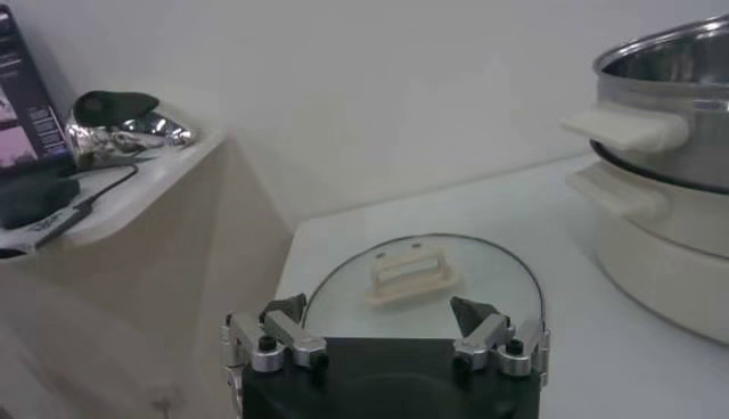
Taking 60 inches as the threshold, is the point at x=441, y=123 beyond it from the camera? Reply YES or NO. NO
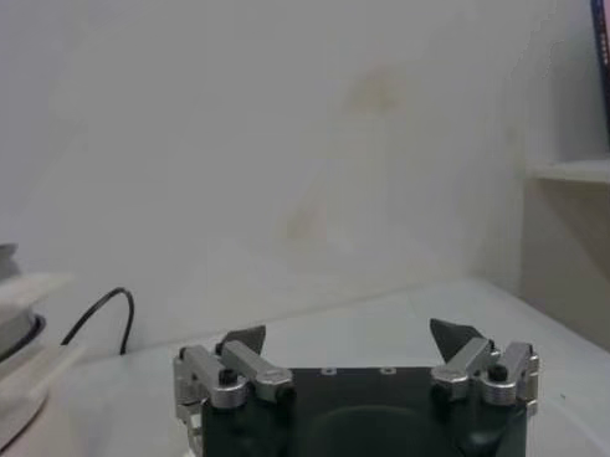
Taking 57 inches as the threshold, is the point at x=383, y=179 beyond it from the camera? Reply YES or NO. NO
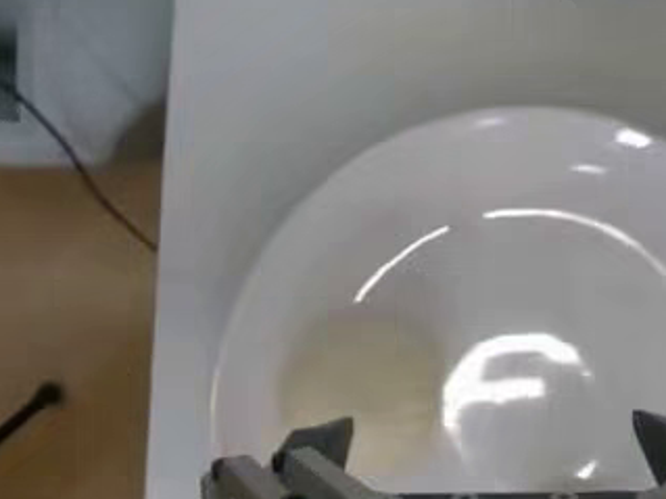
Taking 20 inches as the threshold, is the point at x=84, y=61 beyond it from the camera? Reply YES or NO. YES
